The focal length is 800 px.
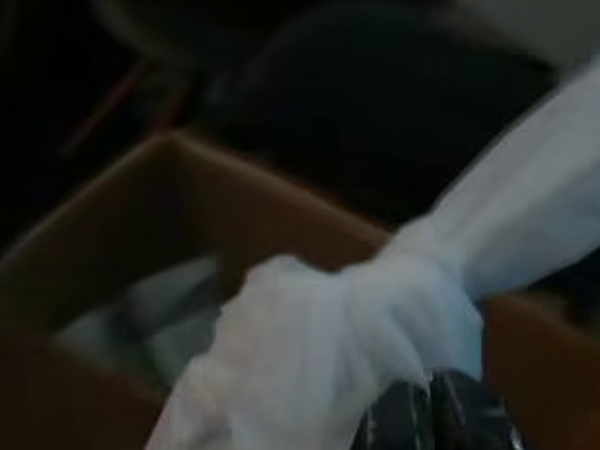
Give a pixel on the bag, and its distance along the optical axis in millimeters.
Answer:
[361,351], 109 millimeters

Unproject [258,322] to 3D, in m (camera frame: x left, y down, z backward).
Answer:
(0.006, 0.015, -0.118)

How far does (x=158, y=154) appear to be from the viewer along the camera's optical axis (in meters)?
0.658

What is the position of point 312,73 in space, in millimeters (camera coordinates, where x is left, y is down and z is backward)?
(-15, -160, -851)

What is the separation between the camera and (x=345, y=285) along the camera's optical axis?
0.116 meters

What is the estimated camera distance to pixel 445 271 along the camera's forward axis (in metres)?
0.117

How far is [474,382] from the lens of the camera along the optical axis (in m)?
0.097

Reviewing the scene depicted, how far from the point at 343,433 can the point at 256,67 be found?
2.615 feet

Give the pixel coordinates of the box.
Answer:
(86, 332)

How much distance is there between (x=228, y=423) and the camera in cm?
11.4

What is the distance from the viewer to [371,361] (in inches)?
4.27

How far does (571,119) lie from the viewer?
0.123 meters

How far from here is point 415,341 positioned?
0.355ft
